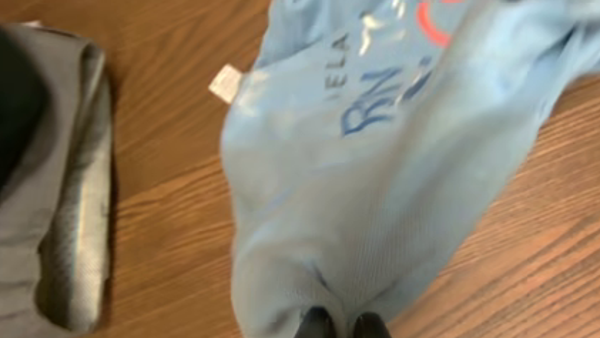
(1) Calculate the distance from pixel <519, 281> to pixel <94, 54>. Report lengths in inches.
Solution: 14.7 inches
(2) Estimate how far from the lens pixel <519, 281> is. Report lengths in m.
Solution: 0.333 metres
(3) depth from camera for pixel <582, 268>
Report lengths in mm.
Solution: 323 millimetres
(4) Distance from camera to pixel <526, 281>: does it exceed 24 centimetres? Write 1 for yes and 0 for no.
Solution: 1
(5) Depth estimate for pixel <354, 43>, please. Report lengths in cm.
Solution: 35.8 centimetres
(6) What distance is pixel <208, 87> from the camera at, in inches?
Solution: 16.0 inches
